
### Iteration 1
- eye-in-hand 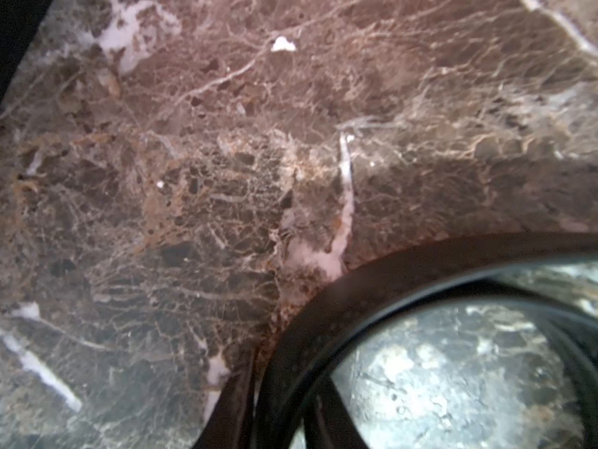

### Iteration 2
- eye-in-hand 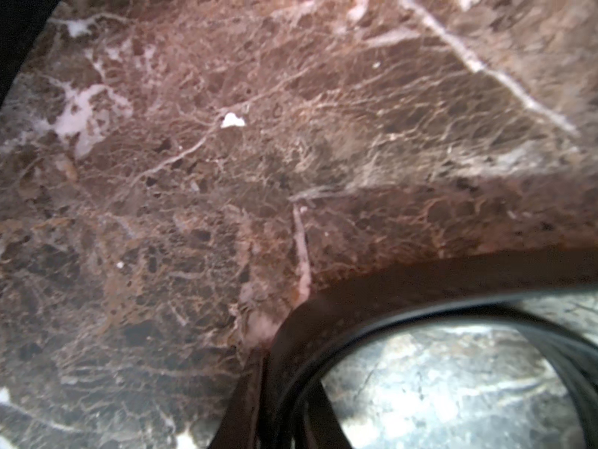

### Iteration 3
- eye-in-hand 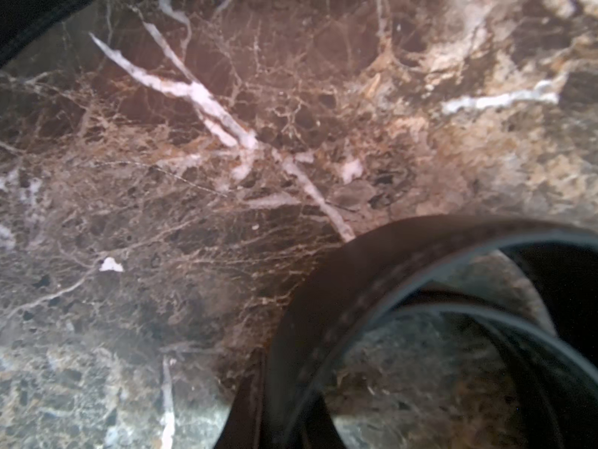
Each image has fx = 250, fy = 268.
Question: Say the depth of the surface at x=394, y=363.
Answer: 10.1 centimeters

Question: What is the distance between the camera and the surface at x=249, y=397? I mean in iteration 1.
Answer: 7.3 centimeters

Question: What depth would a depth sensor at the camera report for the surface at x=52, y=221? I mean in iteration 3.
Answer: 9.3 centimeters

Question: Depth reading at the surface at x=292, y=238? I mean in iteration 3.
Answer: 9.6 centimeters

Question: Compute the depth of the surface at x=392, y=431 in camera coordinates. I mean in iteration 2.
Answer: 8.8 centimeters

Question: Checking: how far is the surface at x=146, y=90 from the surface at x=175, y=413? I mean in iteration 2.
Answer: 11.0 centimeters

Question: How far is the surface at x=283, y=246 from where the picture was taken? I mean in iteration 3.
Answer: 9.6 centimeters

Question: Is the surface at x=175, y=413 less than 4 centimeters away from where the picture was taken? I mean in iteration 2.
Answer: no

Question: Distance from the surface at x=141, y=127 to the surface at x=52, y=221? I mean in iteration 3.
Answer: 5.1 centimeters

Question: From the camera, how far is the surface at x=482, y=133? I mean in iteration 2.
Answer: 8.6 centimeters

